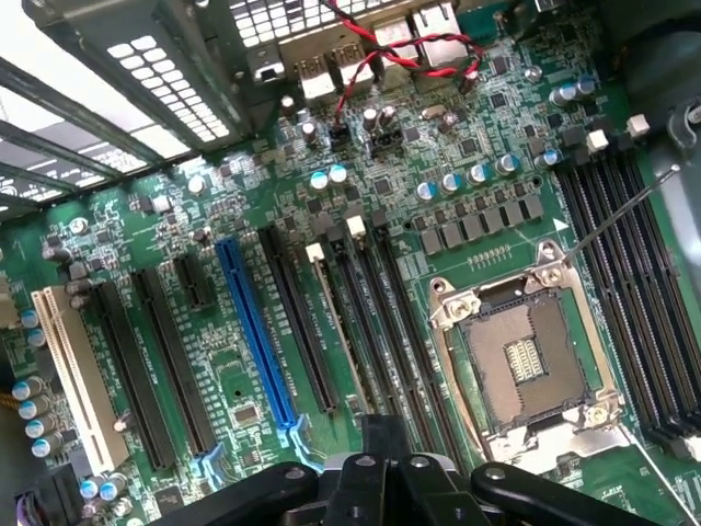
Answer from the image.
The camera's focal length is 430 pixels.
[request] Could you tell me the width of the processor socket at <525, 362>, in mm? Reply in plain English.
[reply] The width of the processor socket at <525, 362> is 78 mm.
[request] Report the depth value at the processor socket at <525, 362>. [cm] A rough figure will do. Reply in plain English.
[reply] From where the picture was taken, the processor socket at <525, 362> is about 21 cm away.
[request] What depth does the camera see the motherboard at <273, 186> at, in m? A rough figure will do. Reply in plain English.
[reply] The camera sees the motherboard at <273, 186> at a depth of 0.21 m.
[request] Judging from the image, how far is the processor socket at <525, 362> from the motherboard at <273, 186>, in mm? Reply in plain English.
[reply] Measured point to point, the processor socket at <525, 362> and the motherboard at <273, 186> are 148 mm apart.
